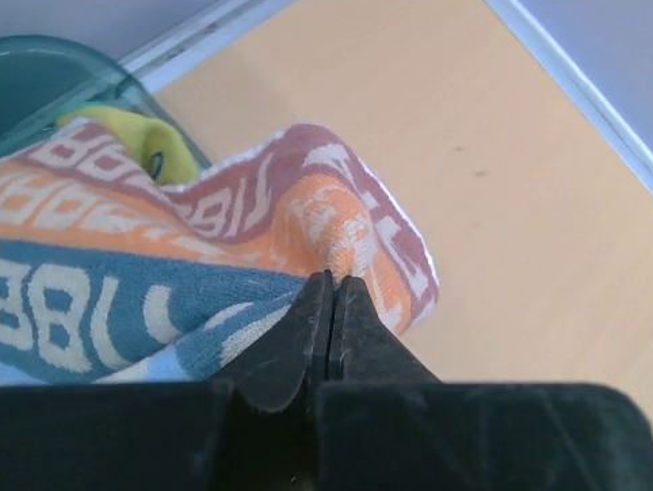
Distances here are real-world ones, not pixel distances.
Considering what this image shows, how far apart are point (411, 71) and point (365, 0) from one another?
91mm

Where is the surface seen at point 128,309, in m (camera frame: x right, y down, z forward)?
(-0.068, 0.022, 0.187)

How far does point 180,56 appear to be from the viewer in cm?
49.6

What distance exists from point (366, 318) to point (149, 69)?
448 millimetres

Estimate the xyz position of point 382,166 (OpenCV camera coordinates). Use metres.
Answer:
(0.055, -0.078, 0.514)

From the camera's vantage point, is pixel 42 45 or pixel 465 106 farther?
pixel 465 106

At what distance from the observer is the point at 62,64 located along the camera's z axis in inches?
14.83

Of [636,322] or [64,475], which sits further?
[636,322]

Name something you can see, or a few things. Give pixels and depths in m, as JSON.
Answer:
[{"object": "striped towel", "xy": [126, 289], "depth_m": 0.189}]

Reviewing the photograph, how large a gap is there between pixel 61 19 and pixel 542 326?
0.506 meters

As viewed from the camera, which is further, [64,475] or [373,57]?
[373,57]

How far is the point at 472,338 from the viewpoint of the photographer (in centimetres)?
49.7

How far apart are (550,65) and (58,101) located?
0.510 meters

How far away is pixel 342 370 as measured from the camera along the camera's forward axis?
83 mm

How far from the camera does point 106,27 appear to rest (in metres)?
0.465

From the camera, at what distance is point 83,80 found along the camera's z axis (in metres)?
0.386

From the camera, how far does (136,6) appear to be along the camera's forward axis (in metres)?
0.468

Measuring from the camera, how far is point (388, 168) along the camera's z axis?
1.687ft
